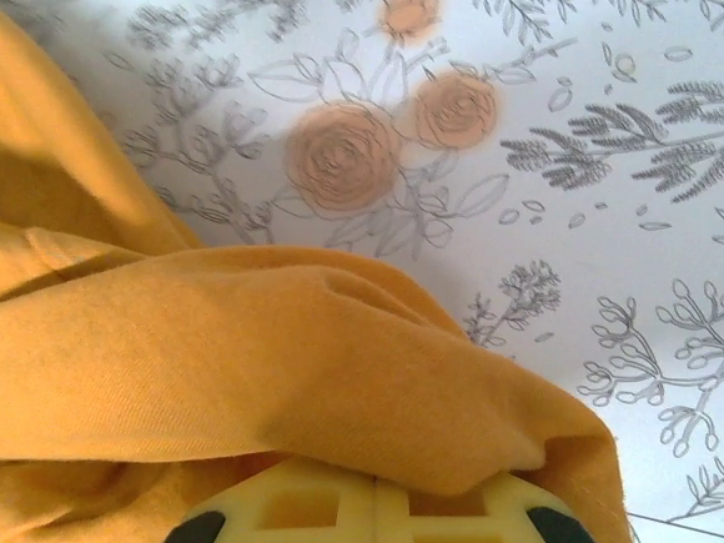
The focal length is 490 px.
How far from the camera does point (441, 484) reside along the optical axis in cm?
7.2

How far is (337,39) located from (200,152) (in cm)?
6.3

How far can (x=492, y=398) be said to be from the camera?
81mm

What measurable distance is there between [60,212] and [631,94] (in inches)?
7.48

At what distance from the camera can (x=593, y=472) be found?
0.294ft

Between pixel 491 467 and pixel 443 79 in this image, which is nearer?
pixel 491 467

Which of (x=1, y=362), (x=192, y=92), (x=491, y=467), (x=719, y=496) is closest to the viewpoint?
(x=491, y=467)

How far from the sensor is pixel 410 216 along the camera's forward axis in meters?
0.163

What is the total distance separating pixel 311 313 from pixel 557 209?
4.20 inches

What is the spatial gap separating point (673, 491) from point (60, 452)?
166 millimetres

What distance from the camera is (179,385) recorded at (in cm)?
8.4

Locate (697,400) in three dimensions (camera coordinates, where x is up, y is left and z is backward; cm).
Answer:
(-4.0, -10.4, -14.8)

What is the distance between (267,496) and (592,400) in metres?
0.120

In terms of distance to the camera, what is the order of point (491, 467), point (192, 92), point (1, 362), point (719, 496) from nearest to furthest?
point (491, 467)
point (1, 362)
point (719, 496)
point (192, 92)

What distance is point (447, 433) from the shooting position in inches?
2.92

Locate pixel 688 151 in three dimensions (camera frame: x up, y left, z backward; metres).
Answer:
(0.038, -0.104, -0.152)

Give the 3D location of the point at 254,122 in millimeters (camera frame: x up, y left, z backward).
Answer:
(52, 38, -171)

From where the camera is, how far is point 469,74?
6.40 inches

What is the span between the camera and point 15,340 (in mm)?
95

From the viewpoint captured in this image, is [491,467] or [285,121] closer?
[491,467]

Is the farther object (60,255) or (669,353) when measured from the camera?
(669,353)

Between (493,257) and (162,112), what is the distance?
0.420 feet

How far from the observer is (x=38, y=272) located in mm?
112
